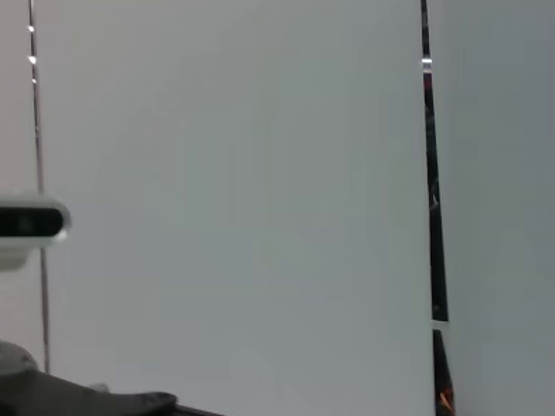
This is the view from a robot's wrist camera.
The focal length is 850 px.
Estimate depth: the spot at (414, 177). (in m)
About 0.929m.
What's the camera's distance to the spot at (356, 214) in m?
About 0.904m.
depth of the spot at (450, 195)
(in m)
About 0.913m.
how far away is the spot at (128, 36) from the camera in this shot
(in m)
About 0.818m.
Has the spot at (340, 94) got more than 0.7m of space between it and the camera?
Yep.
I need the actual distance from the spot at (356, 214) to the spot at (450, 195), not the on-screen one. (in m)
About 0.106m.
